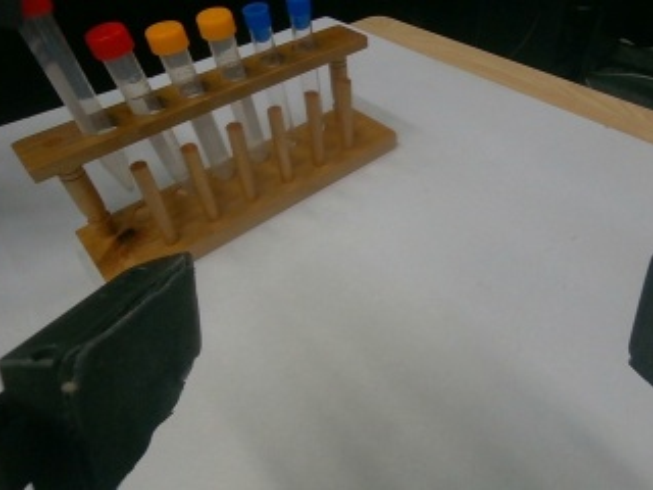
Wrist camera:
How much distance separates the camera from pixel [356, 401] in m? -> 0.223
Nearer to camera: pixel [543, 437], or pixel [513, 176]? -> pixel [543, 437]
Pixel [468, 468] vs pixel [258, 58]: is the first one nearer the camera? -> yes
